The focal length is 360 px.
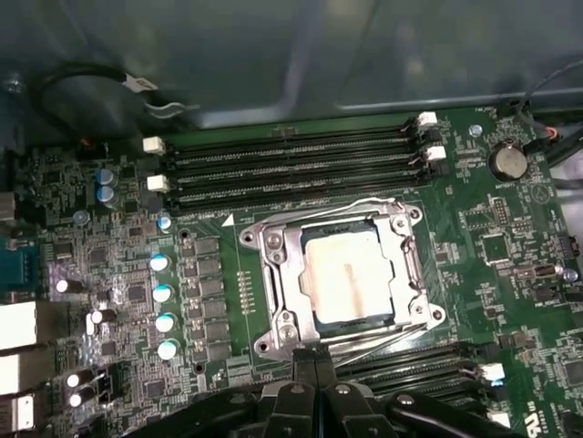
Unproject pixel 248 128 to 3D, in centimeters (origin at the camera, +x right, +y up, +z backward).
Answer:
(-2.3, 5.3, -20.2)

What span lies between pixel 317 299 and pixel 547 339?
0.135 metres

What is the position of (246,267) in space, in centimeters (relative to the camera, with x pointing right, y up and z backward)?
(-2.2, -2.3, -18.7)

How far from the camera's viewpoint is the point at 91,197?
7.26 inches

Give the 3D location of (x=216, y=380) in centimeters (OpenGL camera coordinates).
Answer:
(-3.5, -7.6, -17.4)

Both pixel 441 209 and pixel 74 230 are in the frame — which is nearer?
pixel 74 230

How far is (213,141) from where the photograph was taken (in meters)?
0.199

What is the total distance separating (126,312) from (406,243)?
0.148 metres

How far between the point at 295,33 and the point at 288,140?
0.065 metres

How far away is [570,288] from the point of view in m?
0.207

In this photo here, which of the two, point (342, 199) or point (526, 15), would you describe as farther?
point (342, 199)

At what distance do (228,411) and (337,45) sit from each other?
0.142 m

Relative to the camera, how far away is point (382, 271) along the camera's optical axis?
188 mm

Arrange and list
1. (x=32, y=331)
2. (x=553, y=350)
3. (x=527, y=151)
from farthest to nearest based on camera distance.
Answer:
(x=527, y=151)
(x=553, y=350)
(x=32, y=331)

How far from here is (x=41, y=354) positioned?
6.12 inches

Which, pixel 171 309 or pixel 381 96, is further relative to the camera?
pixel 381 96

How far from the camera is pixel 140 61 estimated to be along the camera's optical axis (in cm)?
14.5

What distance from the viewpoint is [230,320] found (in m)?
0.180

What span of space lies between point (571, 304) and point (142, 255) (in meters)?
0.240

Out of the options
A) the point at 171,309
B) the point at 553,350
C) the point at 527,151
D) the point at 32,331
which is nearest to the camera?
the point at 32,331

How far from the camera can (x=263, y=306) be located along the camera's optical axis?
0.604ft

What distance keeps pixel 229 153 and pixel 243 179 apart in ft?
0.056

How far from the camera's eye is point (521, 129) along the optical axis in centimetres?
22.6
